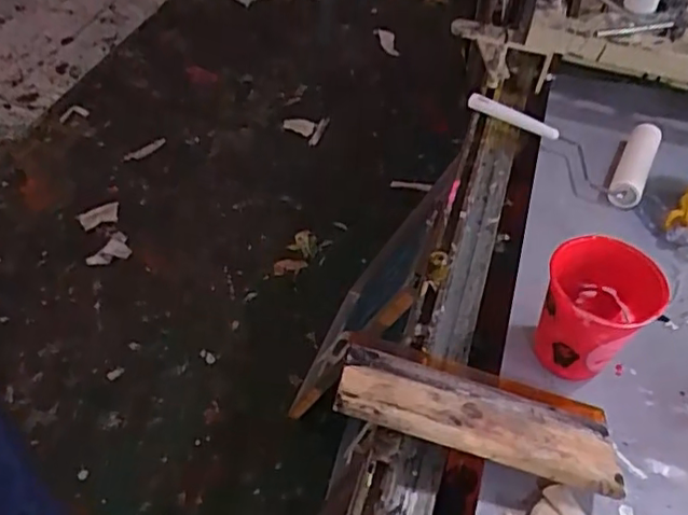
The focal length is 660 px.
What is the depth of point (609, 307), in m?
0.66
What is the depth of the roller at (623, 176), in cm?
97.1
